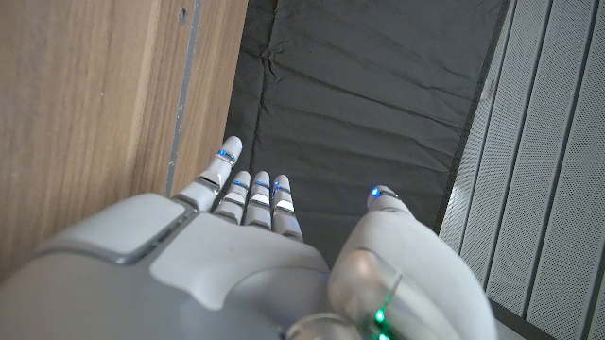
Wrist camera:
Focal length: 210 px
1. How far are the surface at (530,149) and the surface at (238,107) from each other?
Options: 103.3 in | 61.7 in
61.7 in
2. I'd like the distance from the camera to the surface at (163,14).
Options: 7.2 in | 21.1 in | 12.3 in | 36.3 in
7.2 in
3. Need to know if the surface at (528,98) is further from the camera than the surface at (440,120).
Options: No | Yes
Yes
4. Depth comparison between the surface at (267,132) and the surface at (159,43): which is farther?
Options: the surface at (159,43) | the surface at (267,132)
the surface at (267,132)
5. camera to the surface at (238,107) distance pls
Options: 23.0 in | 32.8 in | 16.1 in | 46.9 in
23.0 in
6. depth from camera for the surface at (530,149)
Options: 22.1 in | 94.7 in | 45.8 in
45.8 in
